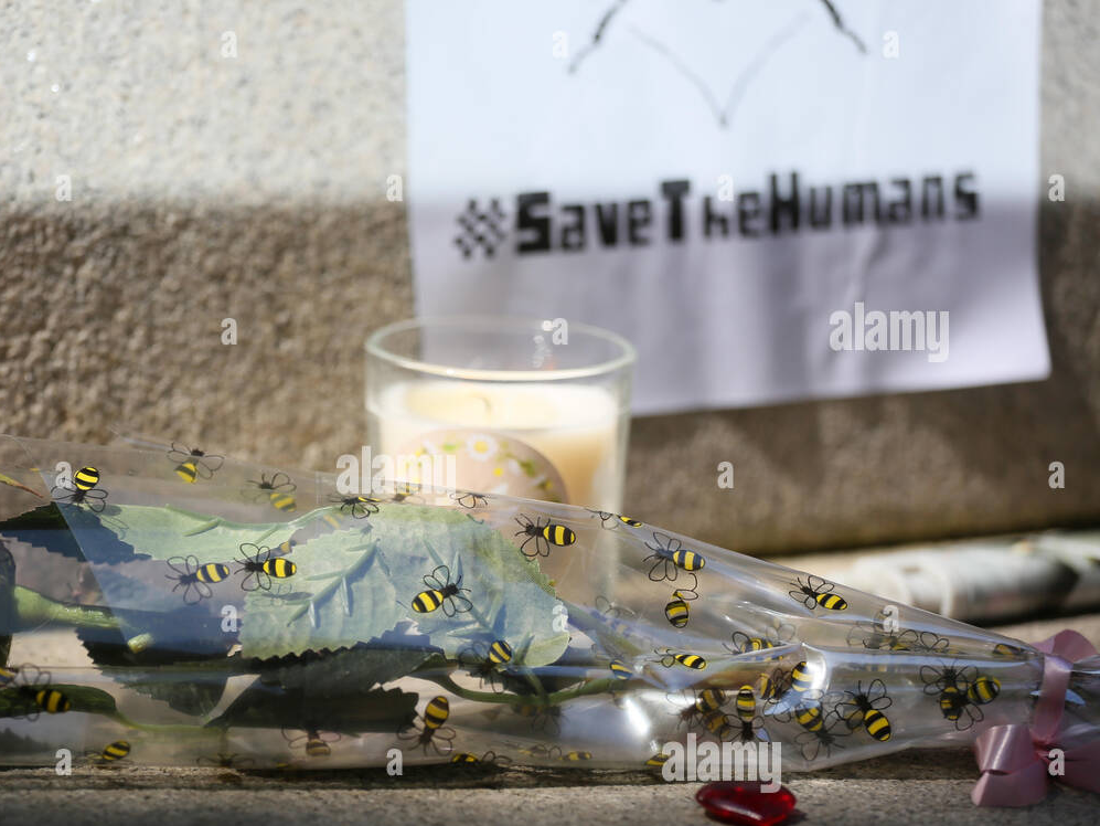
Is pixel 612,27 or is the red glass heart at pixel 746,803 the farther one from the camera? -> pixel 612,27
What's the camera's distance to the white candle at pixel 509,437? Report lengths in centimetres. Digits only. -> 45.4
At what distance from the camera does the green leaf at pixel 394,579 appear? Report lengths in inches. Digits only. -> 15.5
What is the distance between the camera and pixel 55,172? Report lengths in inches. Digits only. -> 19.0
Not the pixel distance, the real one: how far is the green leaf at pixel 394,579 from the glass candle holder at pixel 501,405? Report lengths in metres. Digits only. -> 0.087
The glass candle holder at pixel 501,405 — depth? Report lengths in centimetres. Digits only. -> 46.2
